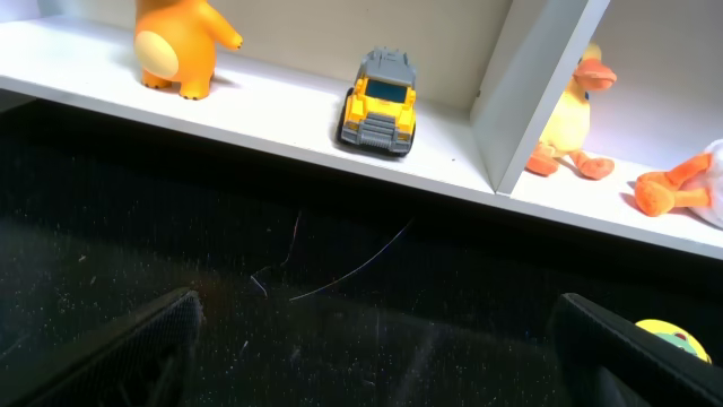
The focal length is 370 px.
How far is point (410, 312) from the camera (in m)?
0.30
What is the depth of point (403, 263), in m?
0.35
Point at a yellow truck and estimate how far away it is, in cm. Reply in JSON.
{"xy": [377, 122], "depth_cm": 28.3}
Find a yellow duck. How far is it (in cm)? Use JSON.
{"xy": [566, 130], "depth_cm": 34.6}
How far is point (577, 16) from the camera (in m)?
0.23
